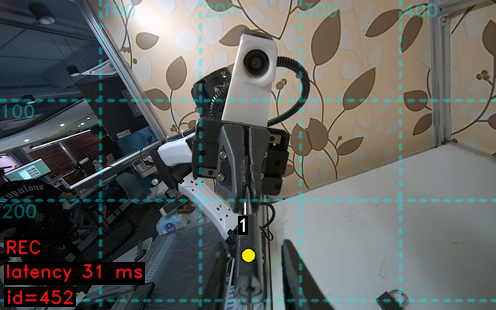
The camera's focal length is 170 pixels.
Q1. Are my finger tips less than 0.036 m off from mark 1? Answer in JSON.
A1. {"estimate": true}

